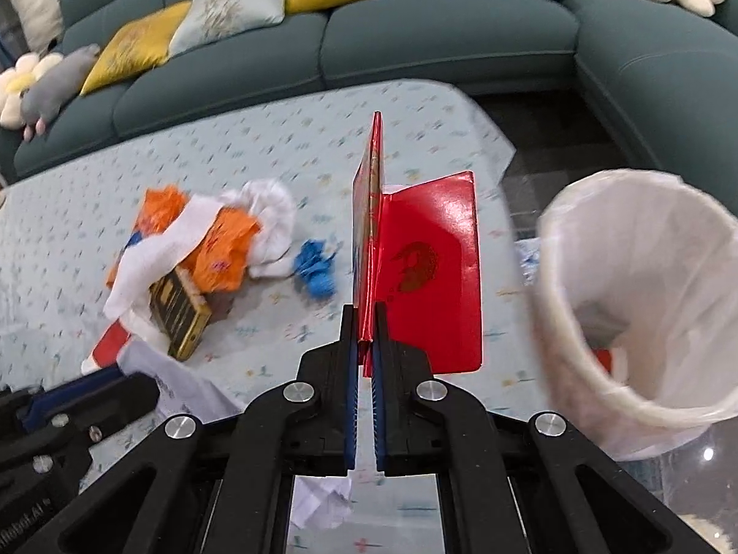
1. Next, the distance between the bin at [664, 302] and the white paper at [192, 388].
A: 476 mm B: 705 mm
A: 476 mm
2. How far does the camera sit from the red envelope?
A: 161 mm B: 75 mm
A: 161 mm
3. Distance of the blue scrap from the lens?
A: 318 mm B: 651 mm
A: 318 mm
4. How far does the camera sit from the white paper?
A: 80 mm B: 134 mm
B: 134 mm
